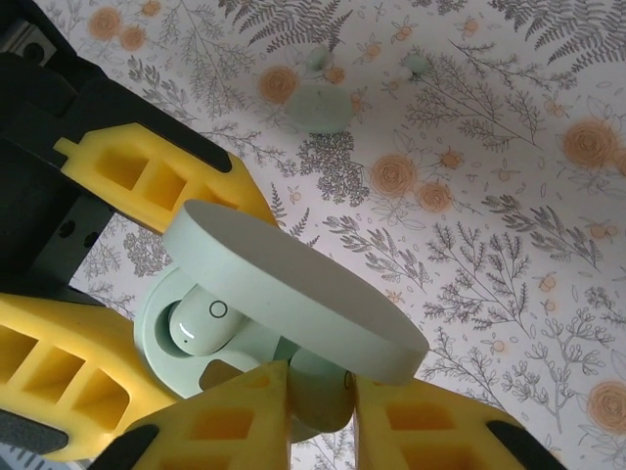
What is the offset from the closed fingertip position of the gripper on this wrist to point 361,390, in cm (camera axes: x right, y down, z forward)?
(0.8, -0.5, -1.9)

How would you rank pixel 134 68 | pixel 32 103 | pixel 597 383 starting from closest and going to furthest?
pixel 32 103 < pixel 597 383 < pixel 134 68

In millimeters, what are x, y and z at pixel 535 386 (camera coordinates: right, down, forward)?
(182, 126, 313)

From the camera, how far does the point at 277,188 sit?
1.204 feet

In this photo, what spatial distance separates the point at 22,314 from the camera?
0.083 m

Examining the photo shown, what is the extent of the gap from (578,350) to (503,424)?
1.049 feet

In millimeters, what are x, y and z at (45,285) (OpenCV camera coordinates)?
(-84, 16, 117)

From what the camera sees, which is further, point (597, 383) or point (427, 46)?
point (427, 46)

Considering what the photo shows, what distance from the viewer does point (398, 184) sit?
1.154ft

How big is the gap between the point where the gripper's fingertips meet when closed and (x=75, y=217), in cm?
10.0

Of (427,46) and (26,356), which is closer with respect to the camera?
(26,356)

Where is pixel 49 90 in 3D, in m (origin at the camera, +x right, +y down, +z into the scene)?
(-0.063, -0.034, 0.089)

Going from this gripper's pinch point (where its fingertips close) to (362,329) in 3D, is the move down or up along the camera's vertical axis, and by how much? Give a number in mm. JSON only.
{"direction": "up", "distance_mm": 19}

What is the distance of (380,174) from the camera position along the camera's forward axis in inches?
13.99

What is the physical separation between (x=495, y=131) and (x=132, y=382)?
0.355 meters

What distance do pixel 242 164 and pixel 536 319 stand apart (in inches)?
12.34

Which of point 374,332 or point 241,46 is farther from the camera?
point 241,46

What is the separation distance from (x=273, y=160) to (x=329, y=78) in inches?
3.84

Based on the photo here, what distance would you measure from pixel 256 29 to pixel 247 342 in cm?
38.6

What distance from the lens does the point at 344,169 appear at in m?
0.360

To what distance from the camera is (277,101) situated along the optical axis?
1.244 feet

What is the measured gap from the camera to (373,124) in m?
0.363

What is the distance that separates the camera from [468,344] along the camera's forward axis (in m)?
0.325

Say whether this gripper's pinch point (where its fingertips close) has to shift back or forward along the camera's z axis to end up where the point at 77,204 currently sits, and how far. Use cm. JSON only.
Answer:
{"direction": "forward", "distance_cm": 3.5}

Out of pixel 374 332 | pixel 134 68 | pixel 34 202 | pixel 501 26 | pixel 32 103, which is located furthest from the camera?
pixel 134 68

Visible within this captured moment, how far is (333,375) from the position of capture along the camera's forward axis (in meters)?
0.084

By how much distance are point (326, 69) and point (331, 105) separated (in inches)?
2.25
